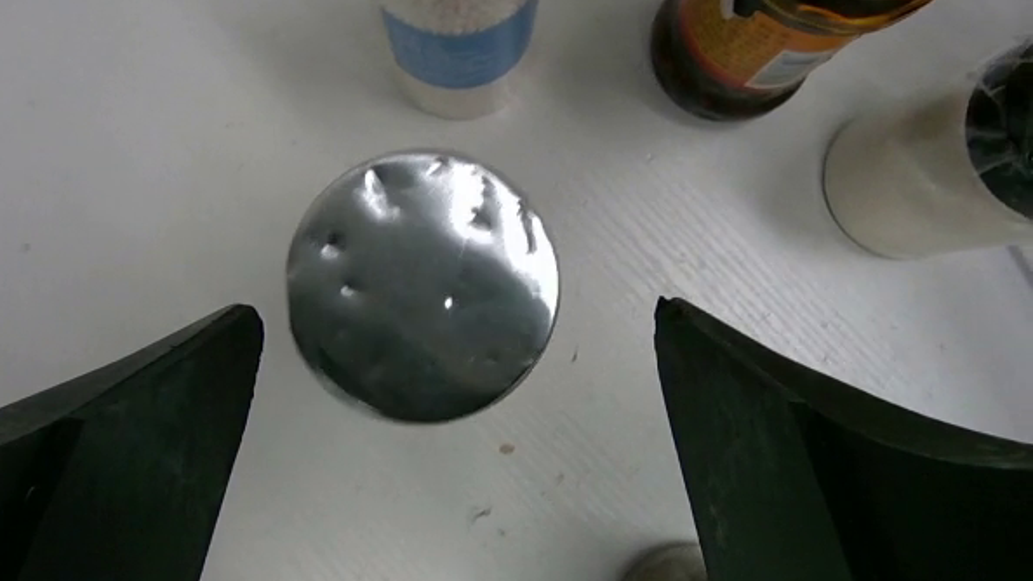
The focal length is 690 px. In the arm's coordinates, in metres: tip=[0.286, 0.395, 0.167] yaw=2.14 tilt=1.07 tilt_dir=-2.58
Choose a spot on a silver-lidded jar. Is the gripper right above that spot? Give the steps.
Silver-lidded jar: pixel (423, 286)
Going straight down, the gripper lands at: (455, 316)
Error right in the image ≈ -0.006 m
Error up in the image ≈ 0.005 m
Image right, in the arm's axes = (cos(yaw), sin(yaw)) = (cos(2.14), sin(2.14)) = (-0.539, 0.842)
Image up, in the arm's axes = (-sin(yaw), cos(yaw)) = (-0.842, -0.539)
Move = error right × image right + error up × image up = -0.006 × (-0.539, 0.842) + 0.005 × (-0.842, -0.539) = (-0.001, -0.008) m
Target = tip + move = (0.286, 0.395) + (-0.001, -0.008) = (0.285, 0.387) m
Distance to move = √((-0.001)² + (-0.008)²) = 0.008 m
Lined up (within 0.02 m)? 0.008 < 0.02, so yes
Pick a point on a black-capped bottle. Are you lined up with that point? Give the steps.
Black-capped bottle: pixel (920, 171)
Going straight down, the gripper lands at: (455, 316)
Error right in the image ≈ 0.156 m
Error up in the image ≈ 0.050 m
Image right, in the arm's axes = (cos(yaw), sin(yaw)) = (cos(2.14), sin(2.14)) = (-0.539, 0.842)
Image up, in the arm's axes = (-sin(yaw), cos(yaw)) = (-0.842, -0.539)
Move = error right × image right + error up × image up = 0.156 × (-0.539, 0.842) + 0.050 × (-0.842, -0.539) = (-0.126, 0.104) m
Target = tip + move = (0.286, 0.395) + (-0.126, 0.104) = (0.160, 0.499) m
Distance to move = √((-0.126)² + 0.104²) = 0.163 m
Lined up (within 0.02 m)? 0.163 ≥ 0.02, so no
